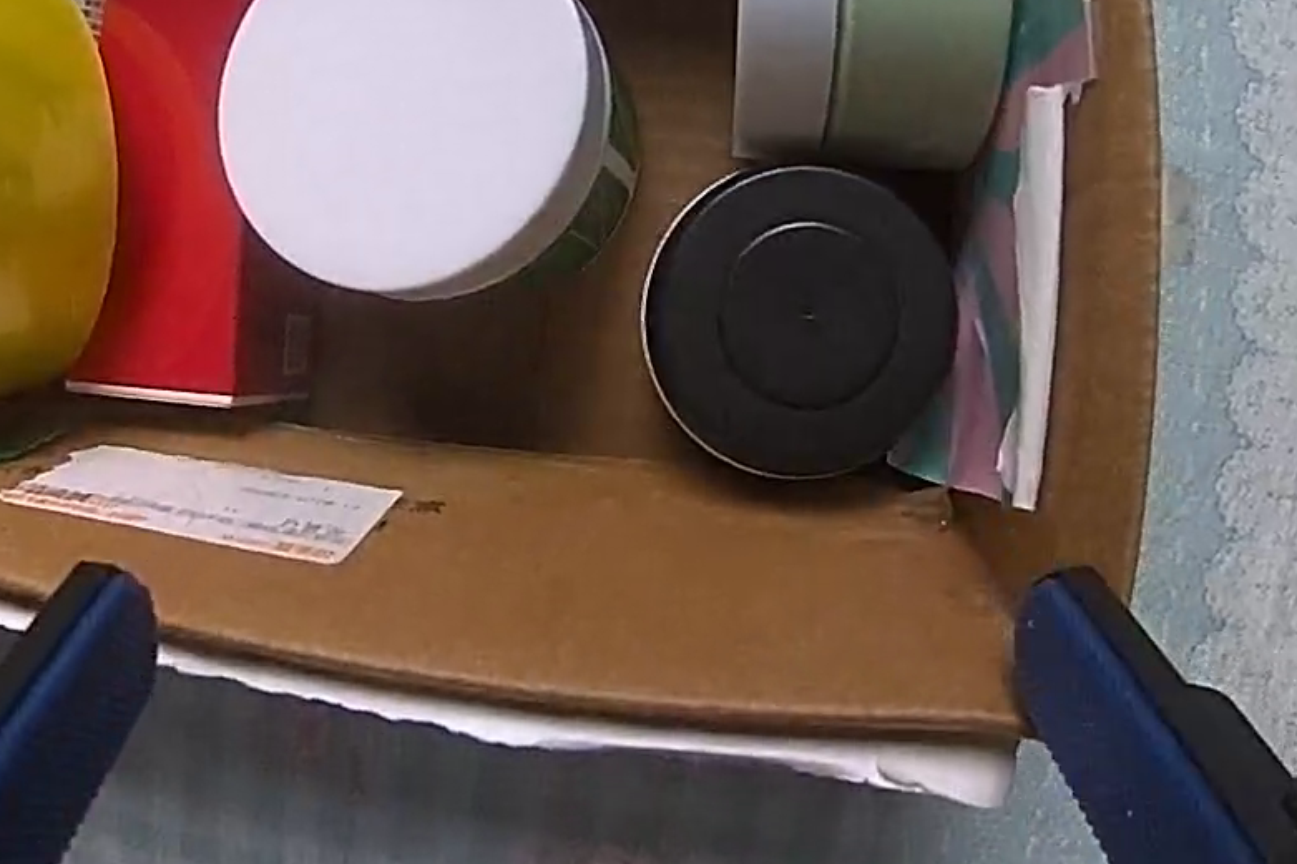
Looking at this photo directly, which side of the picture is the red box at <188, 216> on, right or left?
Answer: left
Split the photo with one vertical cut so the white-lidded jar at <412, 125> and the black-lidded jar at <802, 299> land in different parts: is the white-lidded jar at <412, 125> in the left or right part?
Answer: left
If a person has spotted the white-lidded jar at <412, 125>, is looking leftward in the picture the right advice for finding the black-lidded jar at <802, 299>?
Answer: no
Suppose the arm on whichever side of the frame is closer handles the red box at <188, 216>. Is that the right-side arm?
Answer: no
